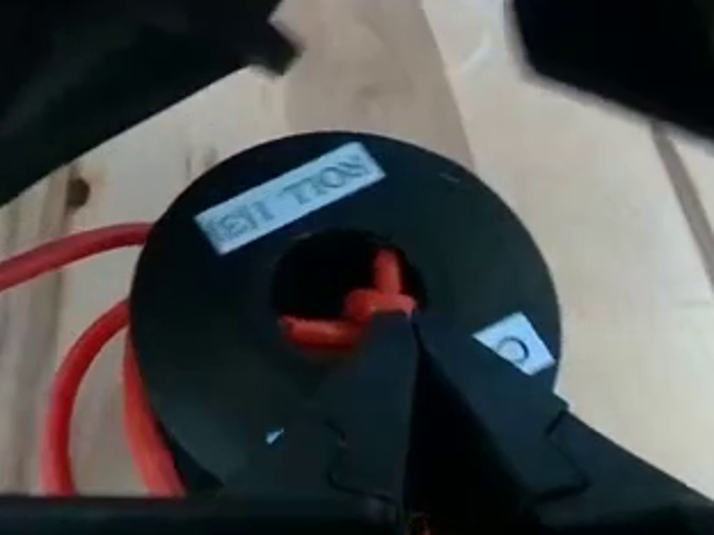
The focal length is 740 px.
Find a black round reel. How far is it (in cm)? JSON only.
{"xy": [275, 213], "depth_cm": 11.7}
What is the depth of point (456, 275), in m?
0.11
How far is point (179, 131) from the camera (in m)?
0.15
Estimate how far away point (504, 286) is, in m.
0.11
